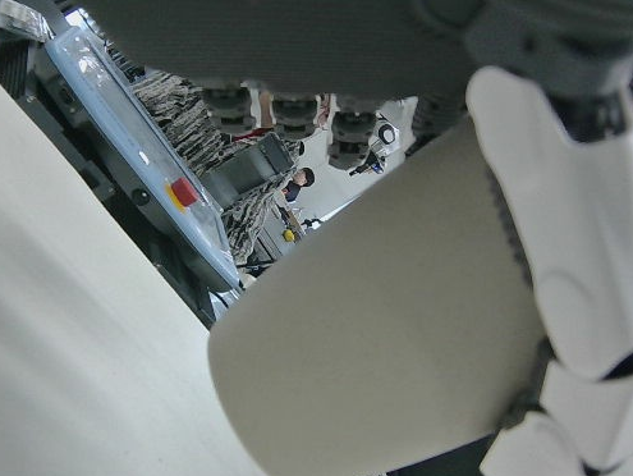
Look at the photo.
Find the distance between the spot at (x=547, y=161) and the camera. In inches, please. 3.0 in
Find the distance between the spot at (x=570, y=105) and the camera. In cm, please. 7.3 cm
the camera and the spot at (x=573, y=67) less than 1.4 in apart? nope
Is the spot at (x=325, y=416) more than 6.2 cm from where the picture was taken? yep
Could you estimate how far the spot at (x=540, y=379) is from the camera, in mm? 105 mm
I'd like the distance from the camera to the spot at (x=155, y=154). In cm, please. 62.3 cm
